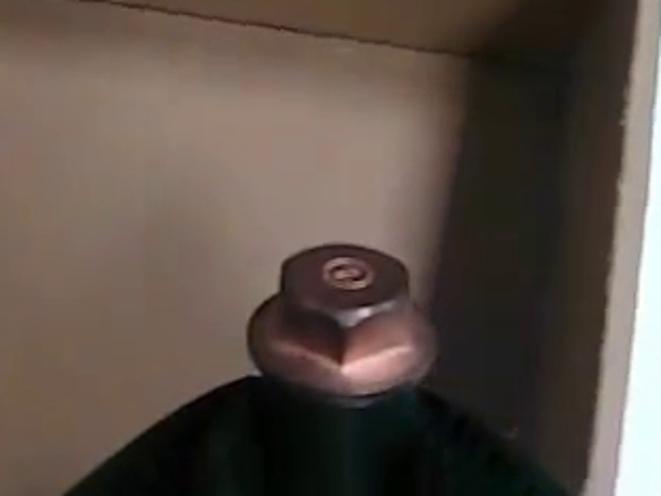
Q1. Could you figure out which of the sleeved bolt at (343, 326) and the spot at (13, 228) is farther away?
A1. the spot at (13, 228)

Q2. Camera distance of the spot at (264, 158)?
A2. 8.3 inches

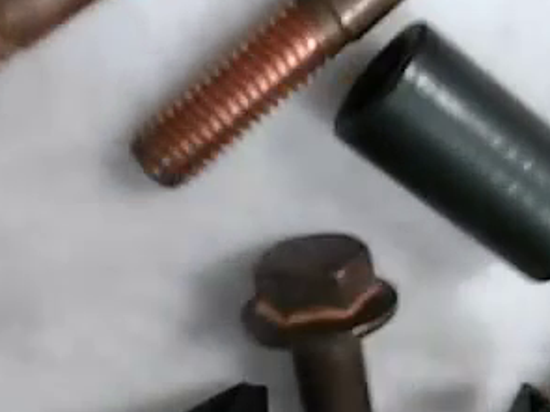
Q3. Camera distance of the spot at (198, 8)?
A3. 4.5 inches

